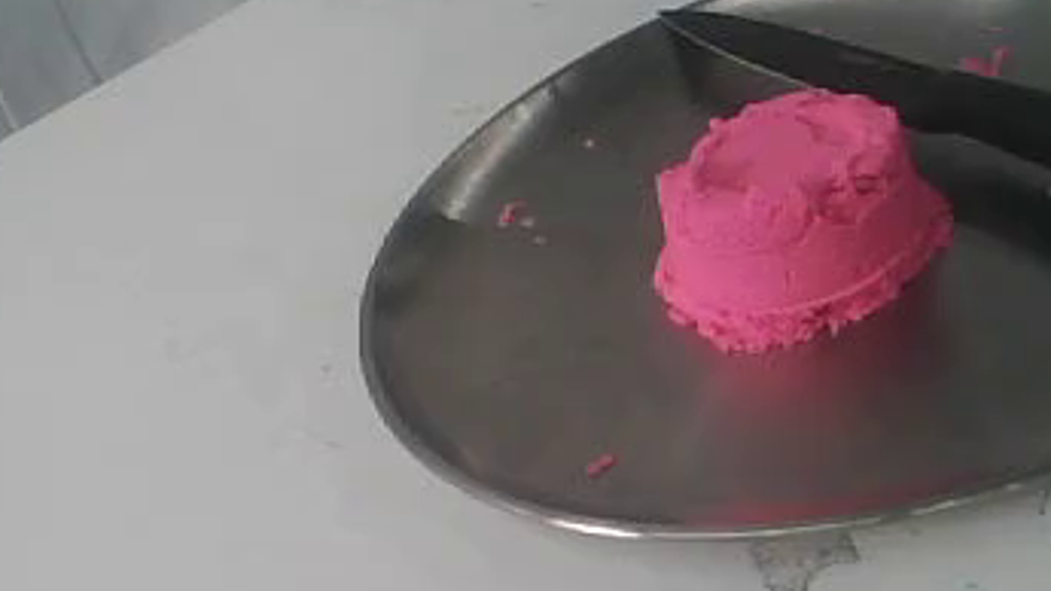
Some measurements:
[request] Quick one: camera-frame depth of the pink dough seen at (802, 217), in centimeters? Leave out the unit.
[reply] 36.3
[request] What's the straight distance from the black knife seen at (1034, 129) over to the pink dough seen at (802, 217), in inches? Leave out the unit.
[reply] 2.4
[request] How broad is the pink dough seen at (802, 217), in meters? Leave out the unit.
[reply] 0.070
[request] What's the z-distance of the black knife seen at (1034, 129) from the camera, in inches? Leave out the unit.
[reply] 14.5
